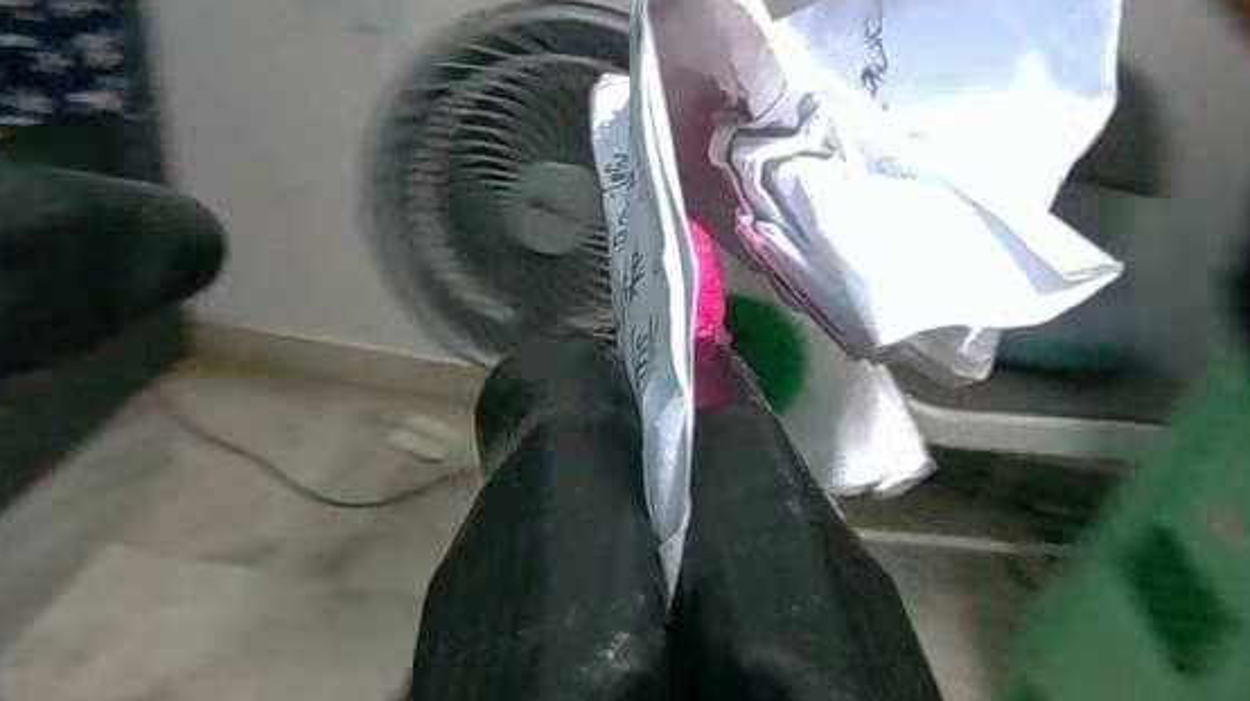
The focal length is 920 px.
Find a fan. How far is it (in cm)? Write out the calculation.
Position in the image: (483, 197)
Edges: (482, 363), (505, 8)
Apparent size = √((505 − 482)² + (363 − 8)²) = 356 px
Physical size ≈ 24.2 cm
Depth = focal length × physical size / apparent size = 920 × 24.2 / 356 = 62.5 cm
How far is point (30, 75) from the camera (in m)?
1.124
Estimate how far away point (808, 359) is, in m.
0.111
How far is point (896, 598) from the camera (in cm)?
6.5
